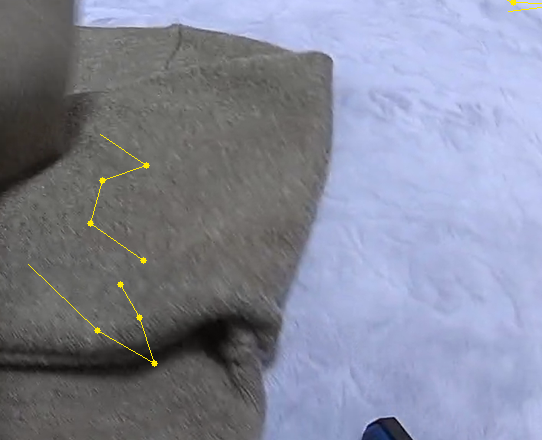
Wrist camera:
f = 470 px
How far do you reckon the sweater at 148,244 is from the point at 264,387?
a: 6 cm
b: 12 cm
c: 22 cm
a
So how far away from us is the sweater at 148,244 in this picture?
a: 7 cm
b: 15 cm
b
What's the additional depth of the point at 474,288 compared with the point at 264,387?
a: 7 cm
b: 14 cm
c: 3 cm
c
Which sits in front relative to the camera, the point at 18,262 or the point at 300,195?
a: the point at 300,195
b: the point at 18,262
b
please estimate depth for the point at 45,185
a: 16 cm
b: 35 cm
a
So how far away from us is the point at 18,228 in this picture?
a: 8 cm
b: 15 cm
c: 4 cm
b
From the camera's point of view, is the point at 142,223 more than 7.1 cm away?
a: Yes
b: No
a
